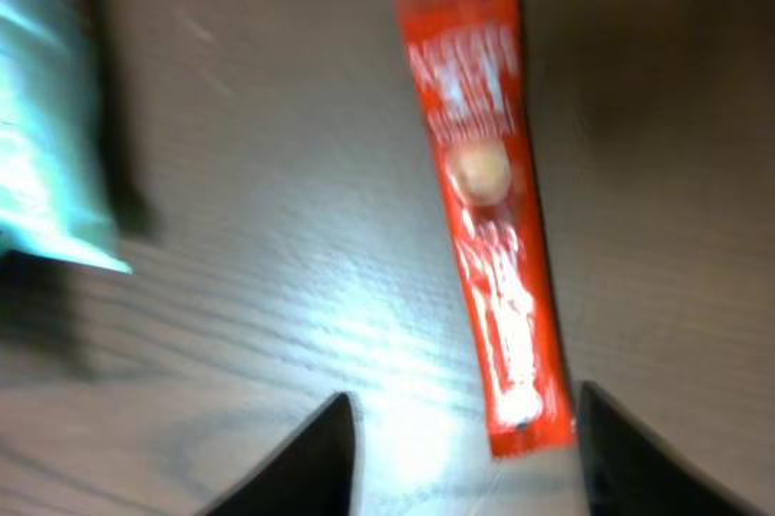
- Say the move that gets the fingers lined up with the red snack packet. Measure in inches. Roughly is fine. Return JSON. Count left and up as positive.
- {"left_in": 0, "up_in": 3}
